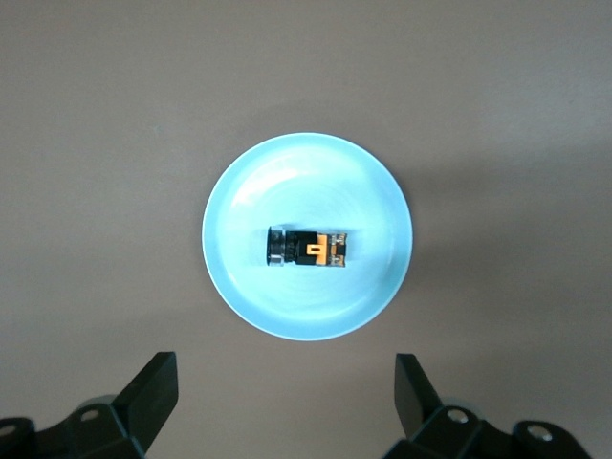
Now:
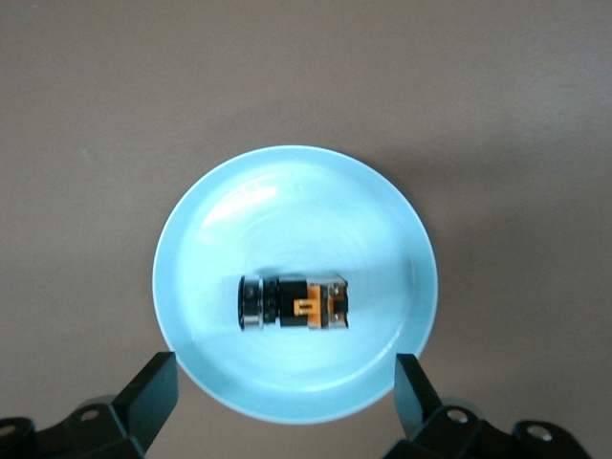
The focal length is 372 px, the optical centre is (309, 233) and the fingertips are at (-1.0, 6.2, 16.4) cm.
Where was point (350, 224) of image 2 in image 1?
[351, 195]
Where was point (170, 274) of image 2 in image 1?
[215, 225]
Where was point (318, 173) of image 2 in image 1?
[330, 155]
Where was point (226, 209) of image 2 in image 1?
[258, 179]
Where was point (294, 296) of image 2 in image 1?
[308, 241]
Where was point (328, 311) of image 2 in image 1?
[331, 253]
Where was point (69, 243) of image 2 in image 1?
[137, 198]
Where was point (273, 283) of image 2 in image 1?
[293, 232]
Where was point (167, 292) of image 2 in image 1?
[212, 238]
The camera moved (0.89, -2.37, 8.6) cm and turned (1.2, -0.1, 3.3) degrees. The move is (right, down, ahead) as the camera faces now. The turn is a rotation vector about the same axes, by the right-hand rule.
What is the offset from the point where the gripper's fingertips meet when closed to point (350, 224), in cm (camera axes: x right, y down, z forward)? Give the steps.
Match in image 1: (351, 195)
Lens distortion: small
Corrected for the turn = (351, 195) rotated by (-1.2, 0.1, -3.3) degrees = (350, 200)
Disparity in y = 200 − 224 = -24 px
Pixels from centre = 200 − 233 = -33 px
Depth = (focal length × move down − pixels from centre × move ahead) / disparity = (372 × (-2.37) − (-33) × 8.6) / (-24) = (-881.64 − (-283.8)) / (-24) = -597.84 / (-24) = 24.9 cm
Right of the camera = (x − centre x) × depth / focal length = (350 − 309) × 24.9 / 372 = 2.7 cm
Down from the camera = (y − centre y) × depth / focal length = (224 − 233) × 24.9 / 372 = -0.6 cm
Offset = (right, down, depth) − fingertips = (2.7, -0.6, 24.9) − (-1.0, 6.2, 16.4) = (3.7, -6.8, 8.5) cm
Between the fingers? no
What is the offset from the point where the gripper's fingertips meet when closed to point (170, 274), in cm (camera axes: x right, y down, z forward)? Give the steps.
Match in image 1: (215, 225)
Lens distortion: small
Corrected for the turn = (215, 225) rotated by (-1.2, 0.1, -3.3) degrees = (216, 238)
Disparity in x = 216 − 170 = 46 px
Pixels from centre = 216 − 309 = -93 px
Depth = (focal length × move right − pixels from centre × move ahead) / disparity = (372 × 0.89 − (-93) × 8.6) / 46 = (331.08 − (-799.8)) / 46 = 1130.88 / 46 = 24.6 cm
Right of the camera = (x − centre x) × depth / focal length = (170 − 309) × 24.6 / 372 = -9.2 cm
Down from the camera = (y − centre y) × depth / focal length = (274 − 233) × 24.6 / 372 = 2.7 cm
Offset = (right, down, depth) − fingertips = (-9.2, 2.7, 24.6) − (-1.0, 6.2, 16.4) = (-8.2, -3.5, 8.2) cm
Between the fingers? no
